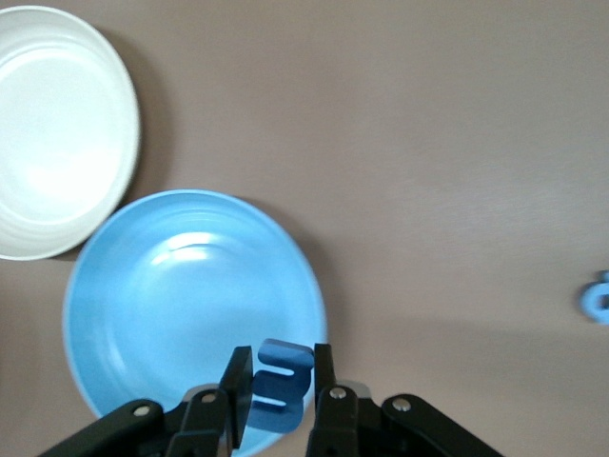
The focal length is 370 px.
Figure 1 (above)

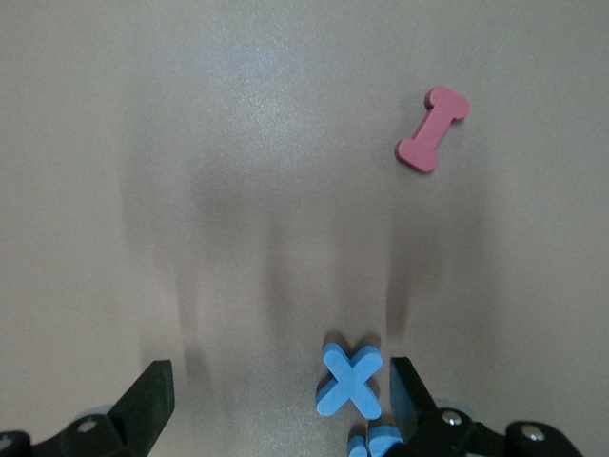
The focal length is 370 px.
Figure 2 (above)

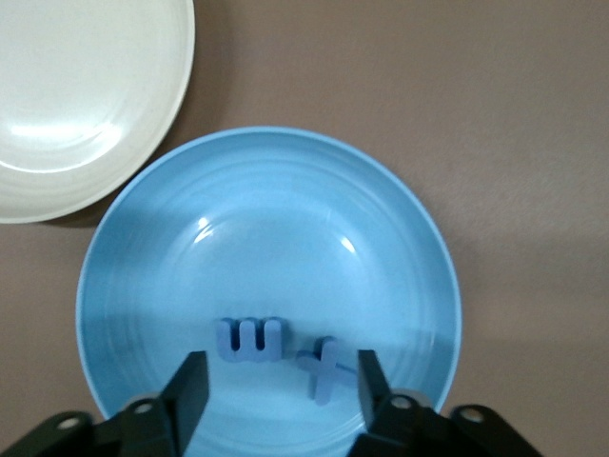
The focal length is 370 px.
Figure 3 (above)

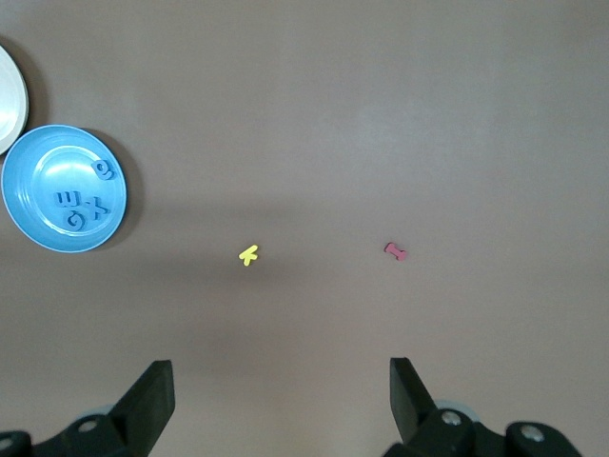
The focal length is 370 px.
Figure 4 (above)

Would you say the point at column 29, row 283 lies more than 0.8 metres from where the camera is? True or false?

false

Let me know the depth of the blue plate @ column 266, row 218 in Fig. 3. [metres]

approximately 0.207 metres

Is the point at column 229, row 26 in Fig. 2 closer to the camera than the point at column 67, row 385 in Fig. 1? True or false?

true

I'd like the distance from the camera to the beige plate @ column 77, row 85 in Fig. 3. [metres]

approximately 0.212 metres

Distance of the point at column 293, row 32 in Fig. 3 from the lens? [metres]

approximately 0.206 metres

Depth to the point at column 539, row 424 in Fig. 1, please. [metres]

approximately 0.253 metres

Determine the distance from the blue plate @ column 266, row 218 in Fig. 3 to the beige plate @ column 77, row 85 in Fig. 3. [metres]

approximately 0.135 metres

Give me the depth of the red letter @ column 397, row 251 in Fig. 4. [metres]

approximately 0.579 metres

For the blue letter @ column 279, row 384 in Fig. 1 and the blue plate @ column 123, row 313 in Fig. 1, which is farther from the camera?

the blue plate

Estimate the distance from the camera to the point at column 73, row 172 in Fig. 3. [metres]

approximately 0.212 metres

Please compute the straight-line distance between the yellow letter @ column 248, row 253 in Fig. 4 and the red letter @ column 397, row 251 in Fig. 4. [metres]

approximately 0.235 metres

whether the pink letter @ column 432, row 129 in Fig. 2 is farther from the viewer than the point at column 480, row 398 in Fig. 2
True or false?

false

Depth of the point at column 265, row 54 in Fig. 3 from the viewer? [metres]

approximately 0.207 metres

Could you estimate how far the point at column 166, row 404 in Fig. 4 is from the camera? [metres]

approximately 0.142 metres

